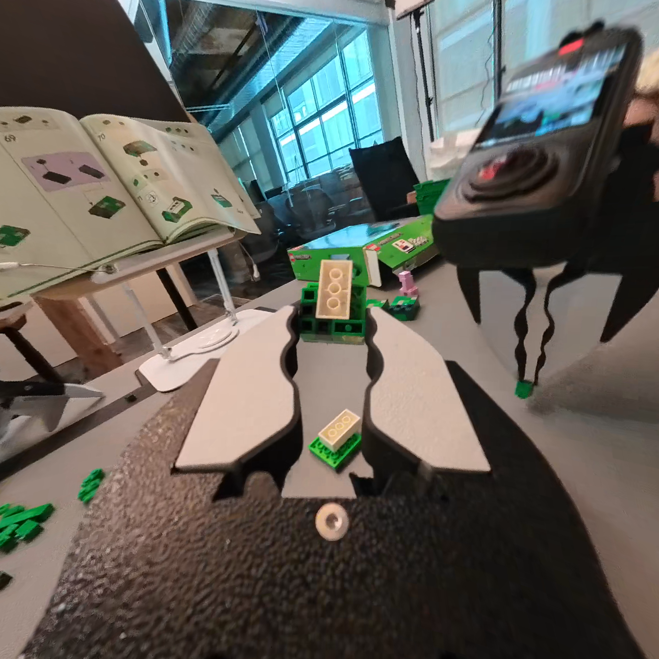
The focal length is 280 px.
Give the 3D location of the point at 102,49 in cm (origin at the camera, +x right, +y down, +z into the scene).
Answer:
(-31.4, -38.8, 38.3)

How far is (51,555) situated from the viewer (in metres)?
0.202

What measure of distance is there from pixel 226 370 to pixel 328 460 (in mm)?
147

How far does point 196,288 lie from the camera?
13.041ft

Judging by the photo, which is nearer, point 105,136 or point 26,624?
point 26,624

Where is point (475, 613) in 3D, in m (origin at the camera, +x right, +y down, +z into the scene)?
(0.021, 0.041, 0.040)

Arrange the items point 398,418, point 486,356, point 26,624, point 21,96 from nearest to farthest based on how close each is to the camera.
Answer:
point 398,418
point 26,624
point 486,356
point 21,96

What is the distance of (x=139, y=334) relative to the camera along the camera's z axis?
322.0 centimetres

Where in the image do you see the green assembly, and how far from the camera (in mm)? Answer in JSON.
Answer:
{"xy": [331, 321], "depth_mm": 132}

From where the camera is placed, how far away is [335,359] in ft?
1.096

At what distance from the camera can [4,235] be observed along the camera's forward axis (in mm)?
280

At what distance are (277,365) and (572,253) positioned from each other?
0.306ft

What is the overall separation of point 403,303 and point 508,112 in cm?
28.9

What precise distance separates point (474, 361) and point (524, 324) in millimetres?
84

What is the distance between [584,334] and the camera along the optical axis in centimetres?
15.7

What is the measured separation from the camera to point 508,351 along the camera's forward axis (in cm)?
19.1

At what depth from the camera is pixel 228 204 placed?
447mm

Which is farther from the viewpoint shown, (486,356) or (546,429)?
(486,356)
